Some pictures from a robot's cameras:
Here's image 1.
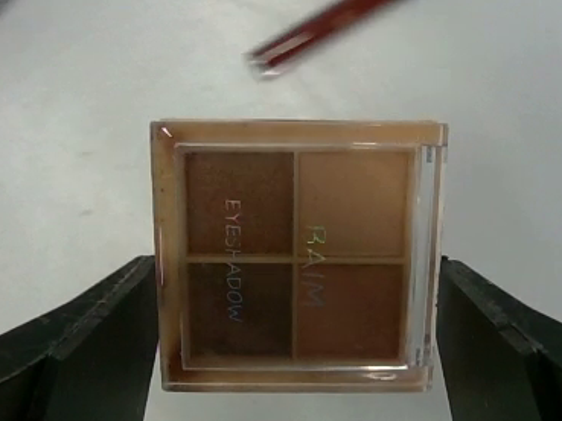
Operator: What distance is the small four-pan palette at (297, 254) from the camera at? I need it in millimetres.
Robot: It's roughly 136 millimetres from the lens.
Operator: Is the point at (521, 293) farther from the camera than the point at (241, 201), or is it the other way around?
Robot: The point at (521, 293), by depth.
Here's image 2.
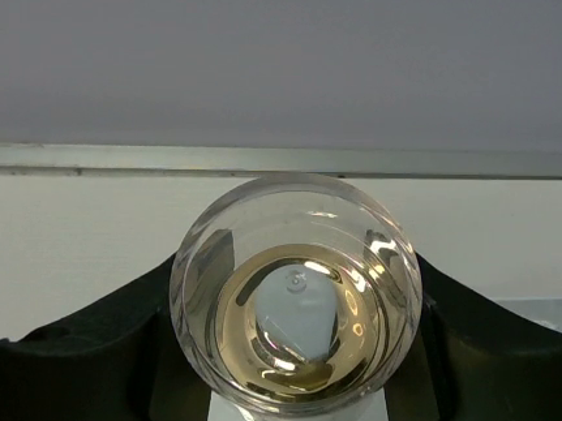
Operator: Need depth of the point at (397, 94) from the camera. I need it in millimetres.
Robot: Estimated at 347 millimetres.
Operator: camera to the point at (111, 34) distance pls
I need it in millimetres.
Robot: Somewhere near 301 millimetres.
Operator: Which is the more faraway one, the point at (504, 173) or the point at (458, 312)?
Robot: The more distant is the point at (504, 173).
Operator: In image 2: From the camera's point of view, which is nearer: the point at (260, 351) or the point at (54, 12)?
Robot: Looks like the point at (260, 351).
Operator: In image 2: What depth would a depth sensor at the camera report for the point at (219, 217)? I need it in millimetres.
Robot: Close to 103 millimetres.
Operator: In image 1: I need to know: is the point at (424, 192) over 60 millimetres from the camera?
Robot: yep
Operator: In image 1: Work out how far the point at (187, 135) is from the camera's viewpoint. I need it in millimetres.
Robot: The camera is 134 millimetres from the point at (187, 135).
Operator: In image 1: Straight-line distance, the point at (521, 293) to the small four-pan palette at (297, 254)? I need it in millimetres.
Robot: I'd say 167 millimetres.
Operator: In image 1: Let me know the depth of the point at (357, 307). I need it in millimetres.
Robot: I'd say 139 millimetres.
